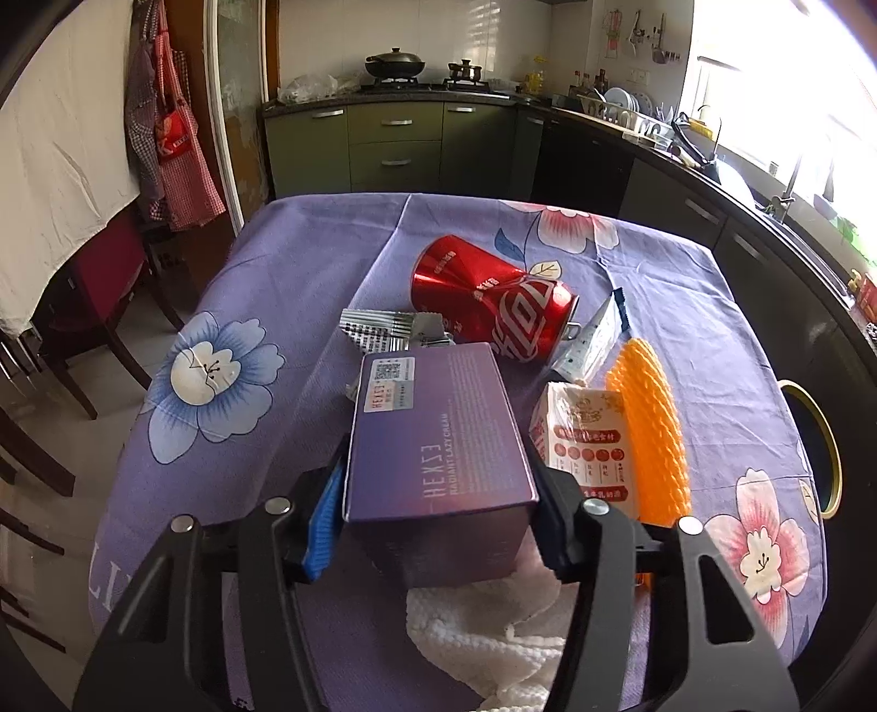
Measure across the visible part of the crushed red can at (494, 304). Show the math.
True size ~ 10.6 cm
Opposite edges: (414, 270), (563, 334)
Apparent size = sqrt((563 - 414)**2 + (334 - 270)**2) = 162 px
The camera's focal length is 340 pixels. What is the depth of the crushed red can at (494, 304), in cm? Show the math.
Depth = focal length * true size / apparent size = 340 * 10.6 / 162 = 22.2 cm
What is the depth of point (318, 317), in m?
0.260
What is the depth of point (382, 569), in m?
0.105
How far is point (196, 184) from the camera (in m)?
0.782
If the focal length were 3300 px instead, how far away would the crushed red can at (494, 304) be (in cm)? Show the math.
Depth = focal length * true size / apparent size = 3300 * 10.6 / 162 = 215.9 cm
